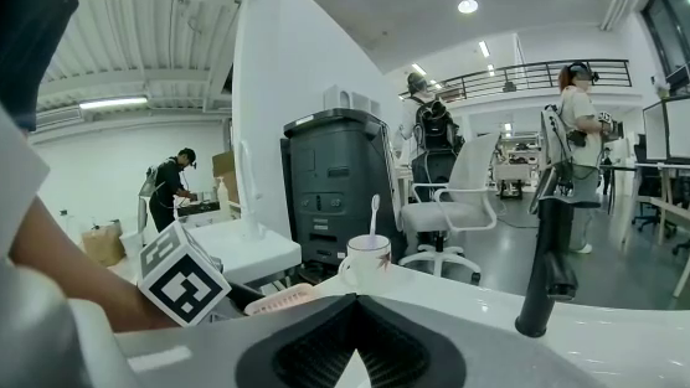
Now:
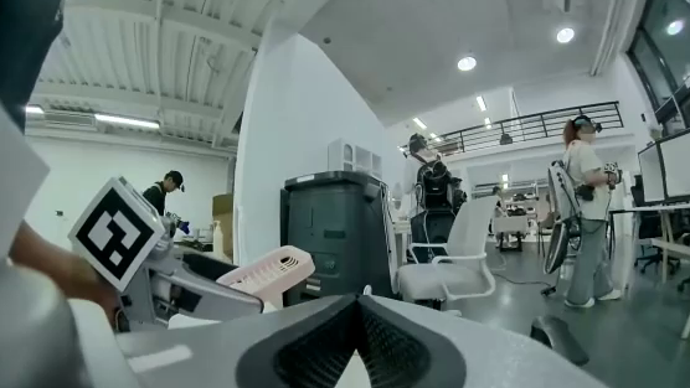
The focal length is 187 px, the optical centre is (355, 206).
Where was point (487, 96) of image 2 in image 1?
[490, 41]
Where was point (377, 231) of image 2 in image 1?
[380, 168]
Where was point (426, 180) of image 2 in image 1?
[425, 121]
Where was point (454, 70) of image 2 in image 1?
[454, 12]
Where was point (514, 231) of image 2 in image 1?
[515, 179]
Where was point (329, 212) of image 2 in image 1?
[331, 152]
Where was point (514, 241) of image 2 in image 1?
[515, 190]
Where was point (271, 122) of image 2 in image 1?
[263, 69]
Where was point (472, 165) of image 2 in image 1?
[474, 112]
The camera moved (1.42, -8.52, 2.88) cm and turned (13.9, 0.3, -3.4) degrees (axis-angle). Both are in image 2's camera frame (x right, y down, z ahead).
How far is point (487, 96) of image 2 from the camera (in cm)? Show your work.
In image 1: (490, 41)
Lens distortion: too large to triangulate
Depth ≈ 478.8 cm
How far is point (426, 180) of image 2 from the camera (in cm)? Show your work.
In image 1: (425, 121)
Lens distortion: too large to triangulate
Depth ≈ 149.3 cm
